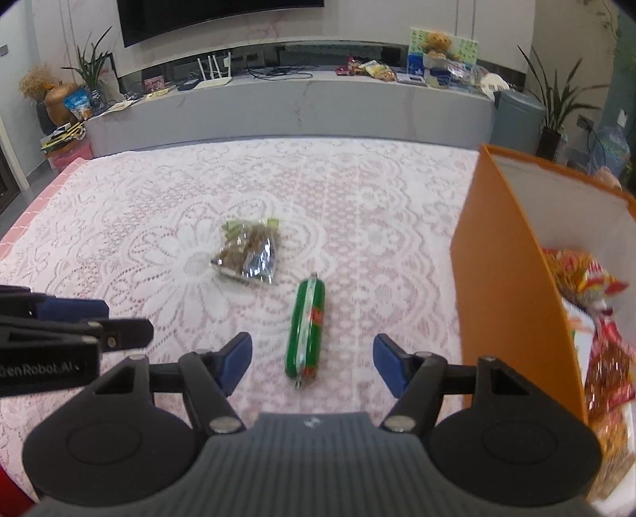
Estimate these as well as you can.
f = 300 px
please estimate depth for the point at x=371, y=298
1) 15.8 cm
2) 25.0 cm
2

please estimate depth for the point at x=505, y=287
1) 15.3 cm
2) 10.9 cm
1

please estimate depth for the point at x=98, y=429
1) 4.4 cm
2) 2.6 cm
1

please estimate depth for the point at x=348, y=339
1) 90.1 cm
2) 22.5 cm
3) 11.2 cm
4) 45.0 cm
2

